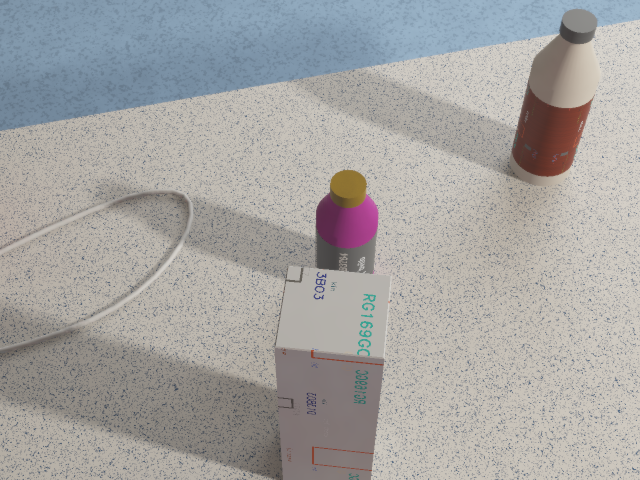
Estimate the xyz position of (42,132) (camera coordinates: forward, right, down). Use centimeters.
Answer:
(103.5, -28.4, -11.0)

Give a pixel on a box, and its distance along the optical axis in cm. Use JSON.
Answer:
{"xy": [330, 371], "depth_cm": 65.6}

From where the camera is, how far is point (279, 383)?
26.70 inches

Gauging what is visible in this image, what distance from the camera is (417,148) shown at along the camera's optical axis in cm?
102.4

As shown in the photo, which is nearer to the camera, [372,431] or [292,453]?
[372,431]

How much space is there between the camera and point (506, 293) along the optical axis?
3.027 ft

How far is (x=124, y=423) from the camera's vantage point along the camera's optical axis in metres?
0.846

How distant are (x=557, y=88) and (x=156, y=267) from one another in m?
0.397

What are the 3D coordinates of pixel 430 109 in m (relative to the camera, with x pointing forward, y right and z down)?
(1.055, 0.115, -0.136)

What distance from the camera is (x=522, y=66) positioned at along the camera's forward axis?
109.2 centimetres

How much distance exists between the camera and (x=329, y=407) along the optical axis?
0.699 metres

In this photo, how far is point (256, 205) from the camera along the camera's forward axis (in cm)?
98.1

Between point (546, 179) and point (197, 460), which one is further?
point (546, 179)

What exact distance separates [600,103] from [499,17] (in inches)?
45.75

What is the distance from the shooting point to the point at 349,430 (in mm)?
725

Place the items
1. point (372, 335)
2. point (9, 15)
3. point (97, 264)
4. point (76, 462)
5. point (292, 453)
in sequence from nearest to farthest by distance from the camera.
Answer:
point (372, 335)
point (292, 453)
point (76, 462)
point (97, 264)
point (9, 15)

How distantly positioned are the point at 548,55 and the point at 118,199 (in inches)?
16.69

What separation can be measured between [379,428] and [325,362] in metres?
0.217
